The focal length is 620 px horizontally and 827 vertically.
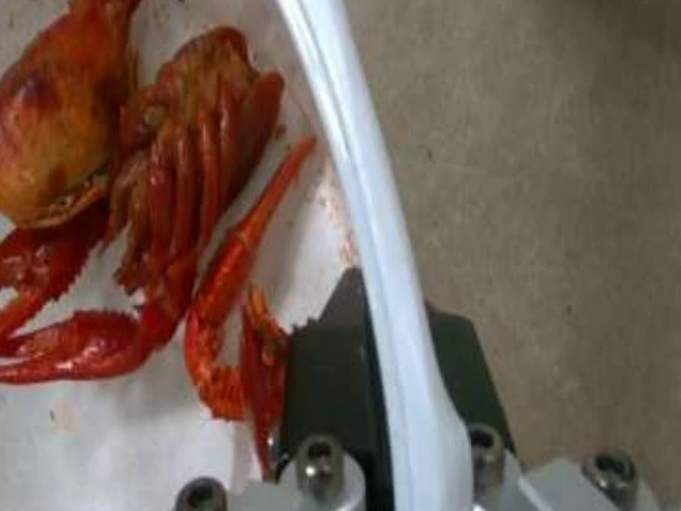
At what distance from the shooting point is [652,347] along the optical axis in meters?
0.631

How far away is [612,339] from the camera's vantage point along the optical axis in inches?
25.43

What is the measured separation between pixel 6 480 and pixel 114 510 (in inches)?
1.51

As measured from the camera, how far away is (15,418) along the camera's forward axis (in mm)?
199

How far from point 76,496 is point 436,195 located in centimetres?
57.5

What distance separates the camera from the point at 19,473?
19.9cm

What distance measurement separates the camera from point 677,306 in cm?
62.1

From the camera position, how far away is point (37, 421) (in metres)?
0.199

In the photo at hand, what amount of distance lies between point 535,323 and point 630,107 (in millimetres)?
194

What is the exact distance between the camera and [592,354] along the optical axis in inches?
25.79

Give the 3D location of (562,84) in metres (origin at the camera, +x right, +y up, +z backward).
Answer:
(0.237, 0.137, -0.663)

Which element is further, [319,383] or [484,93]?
[484,93]

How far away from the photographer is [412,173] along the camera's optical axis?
2.398 ft

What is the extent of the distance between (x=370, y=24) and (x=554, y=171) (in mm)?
258

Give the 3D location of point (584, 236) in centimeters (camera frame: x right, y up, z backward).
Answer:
(25.8, 1.5, -65.6)

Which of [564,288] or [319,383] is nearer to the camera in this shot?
[319,383]

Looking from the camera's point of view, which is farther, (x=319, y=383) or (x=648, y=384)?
(x=648, y=384)

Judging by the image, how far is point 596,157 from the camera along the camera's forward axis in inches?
25.61

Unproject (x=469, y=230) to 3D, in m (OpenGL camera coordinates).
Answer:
(0.147, 0.021, -0.708)

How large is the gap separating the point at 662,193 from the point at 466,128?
207 millimetres

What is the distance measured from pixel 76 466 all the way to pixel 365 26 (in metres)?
0.625
